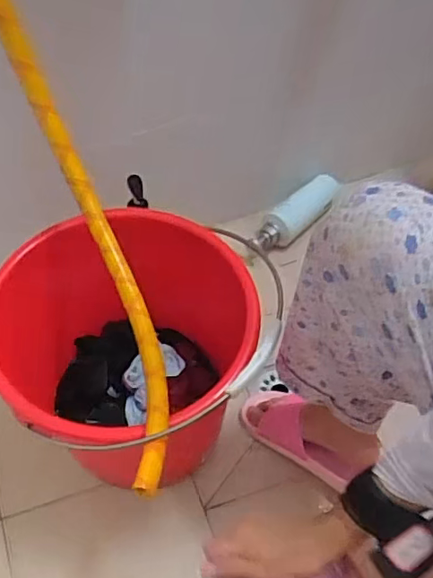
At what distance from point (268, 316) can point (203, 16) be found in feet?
1.85

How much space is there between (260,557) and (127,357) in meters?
0.43

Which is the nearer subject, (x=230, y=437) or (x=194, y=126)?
(x=230, y=437)

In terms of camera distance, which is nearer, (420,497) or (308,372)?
(420,497)

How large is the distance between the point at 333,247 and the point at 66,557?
23.01 inches

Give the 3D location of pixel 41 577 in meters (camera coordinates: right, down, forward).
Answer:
(-0.251, 0.414, 0.702)

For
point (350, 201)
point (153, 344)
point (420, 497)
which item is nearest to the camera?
point (420, 497)

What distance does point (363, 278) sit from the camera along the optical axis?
455mm

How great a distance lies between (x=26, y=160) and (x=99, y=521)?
23.08 inches

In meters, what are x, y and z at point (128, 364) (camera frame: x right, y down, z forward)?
(-0.136, 0.119, 0.814)

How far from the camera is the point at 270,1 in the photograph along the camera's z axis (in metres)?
1.06

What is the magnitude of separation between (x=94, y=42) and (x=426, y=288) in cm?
88.2

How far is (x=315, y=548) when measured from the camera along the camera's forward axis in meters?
0.46

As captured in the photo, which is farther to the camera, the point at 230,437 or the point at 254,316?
the point at 230,437

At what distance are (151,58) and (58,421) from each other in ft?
2.77

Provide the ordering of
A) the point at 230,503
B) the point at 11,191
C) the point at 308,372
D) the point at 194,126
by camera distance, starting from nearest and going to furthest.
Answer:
the point at 308,372
the point at 230,503
the point at 11,191
the point at 194,126

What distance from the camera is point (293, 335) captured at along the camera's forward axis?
648 millimetres

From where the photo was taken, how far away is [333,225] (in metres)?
0.47

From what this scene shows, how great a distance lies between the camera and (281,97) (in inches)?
49.72

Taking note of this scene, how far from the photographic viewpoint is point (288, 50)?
1.16 meters

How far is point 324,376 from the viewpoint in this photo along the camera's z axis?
662 mm

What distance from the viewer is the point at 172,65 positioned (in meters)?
1.18

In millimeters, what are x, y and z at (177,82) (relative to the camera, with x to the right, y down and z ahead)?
(-85, -413, 1206)
